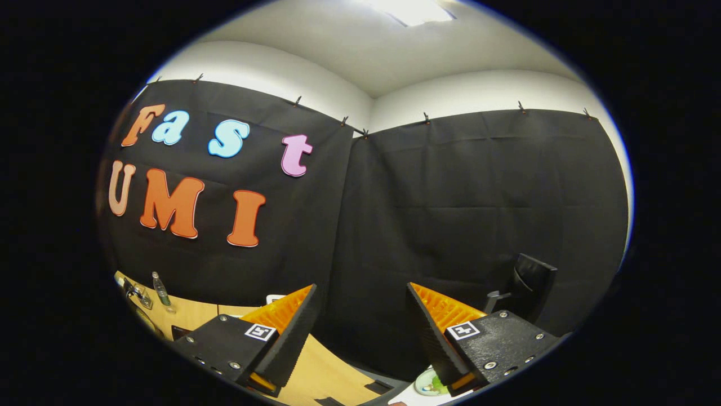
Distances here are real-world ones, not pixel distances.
Straight-line distance, the point at (472,141) to the point at (266,176): 97 cm.
The point at (298,233) has a depth from the camera of 90 cm.
Along the camera's viewing axis, the point at (431,216) is 74 cm out.
